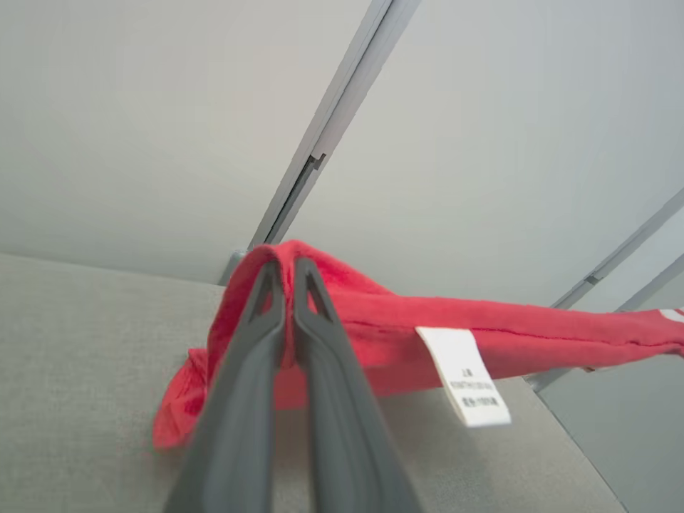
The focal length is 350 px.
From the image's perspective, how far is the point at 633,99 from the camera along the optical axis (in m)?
0.810

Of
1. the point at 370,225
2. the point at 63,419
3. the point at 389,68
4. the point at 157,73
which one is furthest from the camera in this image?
the point at 370,225

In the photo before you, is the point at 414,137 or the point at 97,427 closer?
the point at 97,427

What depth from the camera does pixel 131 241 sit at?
0.616m

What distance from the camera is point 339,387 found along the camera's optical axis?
0.066m

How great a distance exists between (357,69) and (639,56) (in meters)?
0.614

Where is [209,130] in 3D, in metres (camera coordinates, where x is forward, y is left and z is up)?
(0.551, 0.221, 0.210)

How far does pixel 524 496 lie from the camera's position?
42.1 centimetres

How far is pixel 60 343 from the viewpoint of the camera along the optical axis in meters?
0.273

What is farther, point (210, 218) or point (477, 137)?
point (477, 137)

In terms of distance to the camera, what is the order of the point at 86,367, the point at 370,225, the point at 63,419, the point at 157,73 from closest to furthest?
1. the point at 63,419
2. the point at 86,367
3. the point at 157,73
4. the point at 370,225

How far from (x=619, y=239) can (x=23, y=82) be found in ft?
4.851

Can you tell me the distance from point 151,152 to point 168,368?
39.1 centimetres

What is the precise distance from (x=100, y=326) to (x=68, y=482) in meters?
0.139

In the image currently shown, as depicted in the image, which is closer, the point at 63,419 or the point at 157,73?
the point at 63,419

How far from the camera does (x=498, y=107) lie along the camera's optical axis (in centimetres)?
71.9

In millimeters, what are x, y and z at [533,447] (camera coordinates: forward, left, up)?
(503, -257, -258)

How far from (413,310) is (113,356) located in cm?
28.7

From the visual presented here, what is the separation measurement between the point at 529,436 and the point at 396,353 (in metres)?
0.506

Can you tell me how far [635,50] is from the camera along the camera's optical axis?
2.404 feet

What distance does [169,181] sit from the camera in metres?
0.576

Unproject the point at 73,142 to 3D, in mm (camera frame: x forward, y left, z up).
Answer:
(485, 420, 178)

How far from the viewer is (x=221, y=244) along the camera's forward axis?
69.1 centimetres
